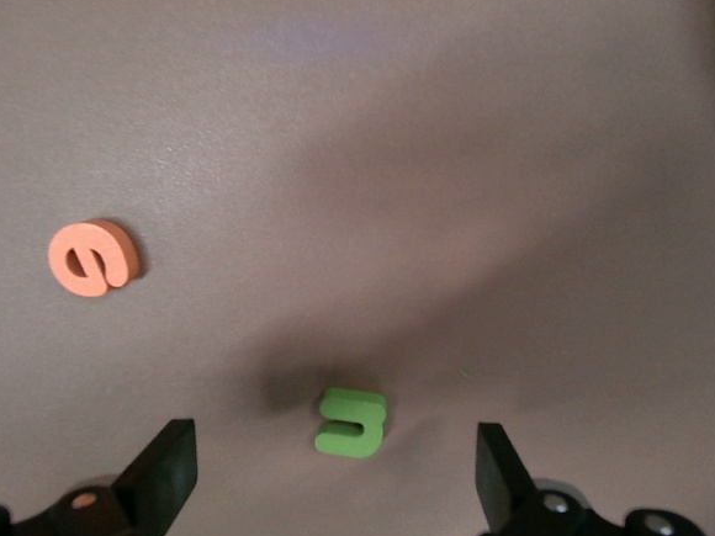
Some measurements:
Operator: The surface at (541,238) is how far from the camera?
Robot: 160 mm
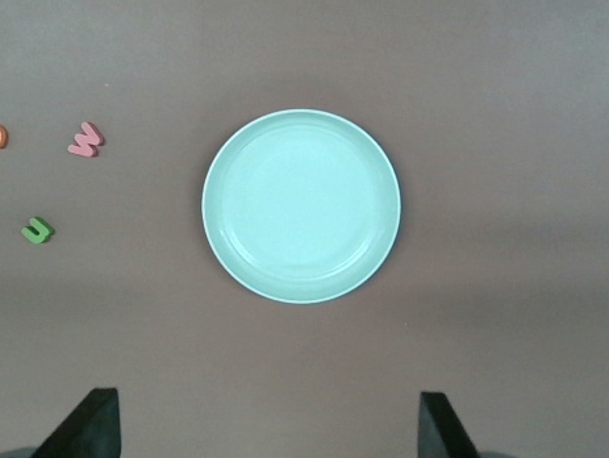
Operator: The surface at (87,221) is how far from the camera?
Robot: 539 mm
